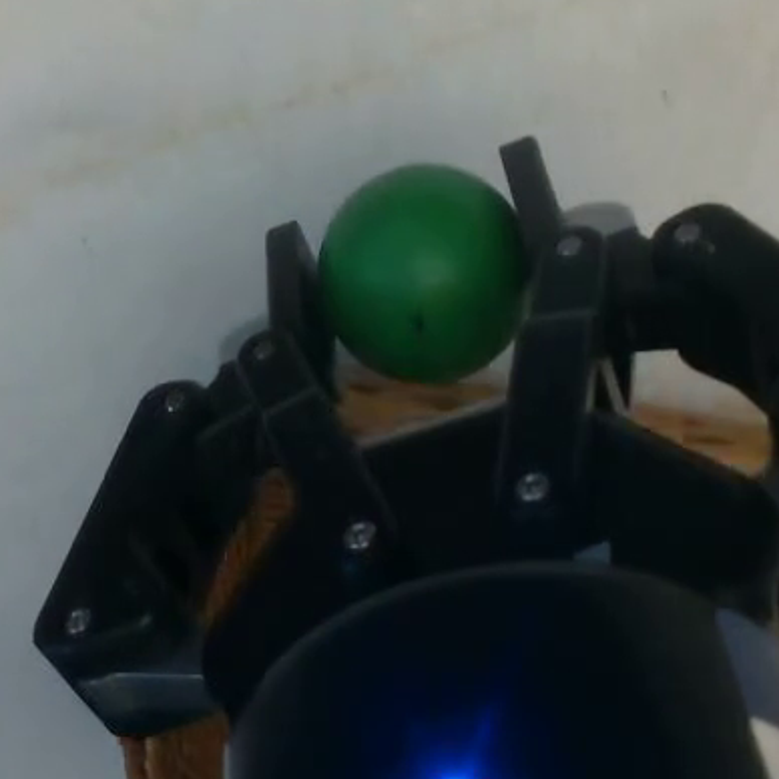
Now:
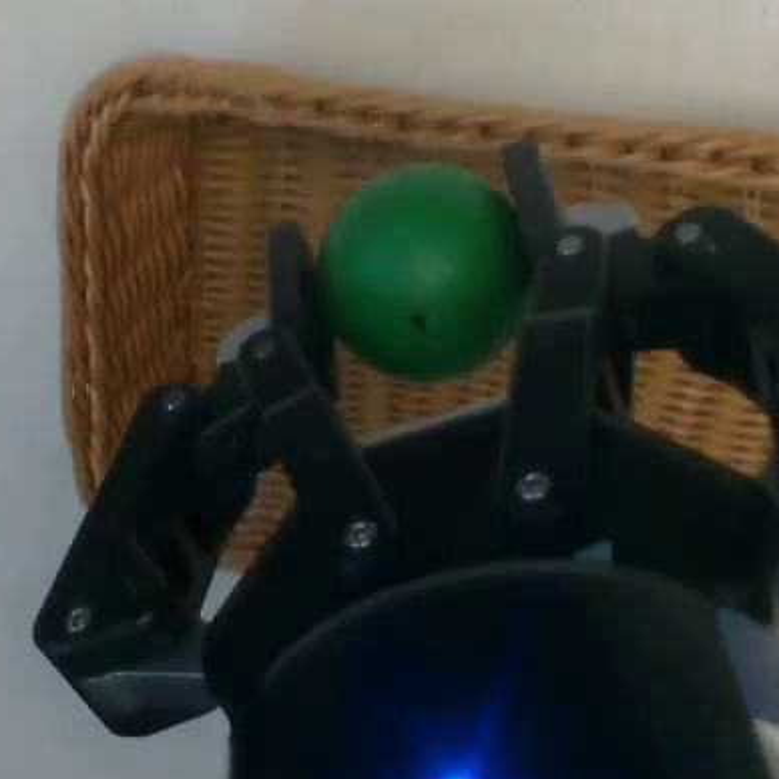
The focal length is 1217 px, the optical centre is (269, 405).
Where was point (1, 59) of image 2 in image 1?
[47, 346]
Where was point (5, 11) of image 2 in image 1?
[52, 301]
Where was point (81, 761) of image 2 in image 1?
out of view
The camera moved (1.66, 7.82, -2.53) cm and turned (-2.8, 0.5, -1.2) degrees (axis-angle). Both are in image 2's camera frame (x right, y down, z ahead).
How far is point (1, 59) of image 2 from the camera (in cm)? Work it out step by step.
Match in image 1: (47, 346)
Lens distortion: small
With the camera's turn undone = (47, 346) rotated by (2.8, -0.5, 1.2) degrees = (37, 281)
Disparity in y = 281 − 59 = 222 px
Pixels from centre = 281 − 405 = -124 px
Depth = (focal length × move down − pixels from centre × move ahead) ÷ disparity = (1217 × 7.82 − (-124) × (-2.53)) ÷ 222 = (9516.94 − 313.72) ÷ 222 = 9203.22 ÷ 222 = 41.5 cm
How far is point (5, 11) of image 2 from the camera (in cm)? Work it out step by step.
Match in image 1: (52, 301)
Lens distortion: small
With the camera's turn undone = (52, 301) rotated by (2.8, -0.5, 1.2) degrees = (43, 236)
Disparity in y = 236 − 11 = 225 px
Pixels from centre = 236 − 405 = -169 px
Depth = (focal length × move down − pixels from centre × move ahead) ÷ disparity = (1217 × 7.82 − (-169) × (-2.53)) ÷ 225 = (9516.94 − 427.57) ÷ 225 = 9089.37 ÷ 225 = 40.4 cm
